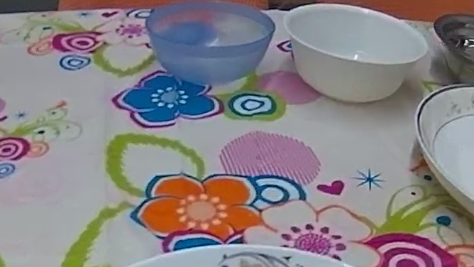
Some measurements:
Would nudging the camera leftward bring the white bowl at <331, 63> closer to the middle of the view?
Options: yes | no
no
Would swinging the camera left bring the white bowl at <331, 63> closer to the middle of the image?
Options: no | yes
no
